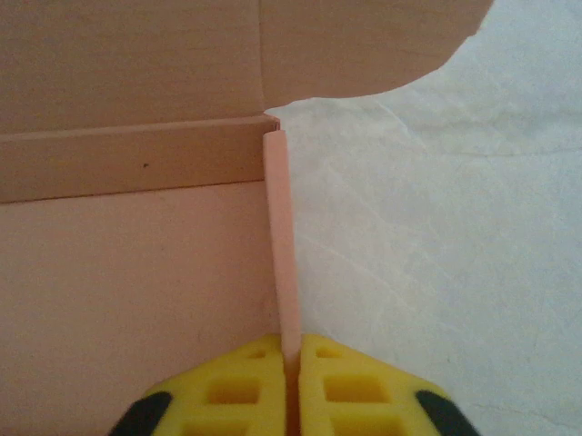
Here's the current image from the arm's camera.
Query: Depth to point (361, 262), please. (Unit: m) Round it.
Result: approx. 0.13 metres
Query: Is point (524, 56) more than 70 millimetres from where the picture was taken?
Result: yes
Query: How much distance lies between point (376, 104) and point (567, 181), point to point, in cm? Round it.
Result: approx. 8 centimetres
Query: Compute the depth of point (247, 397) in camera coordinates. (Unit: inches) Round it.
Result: approx. 3 inches
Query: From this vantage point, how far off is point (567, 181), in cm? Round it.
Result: approx. 14 centimetres
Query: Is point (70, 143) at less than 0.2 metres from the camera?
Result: yes
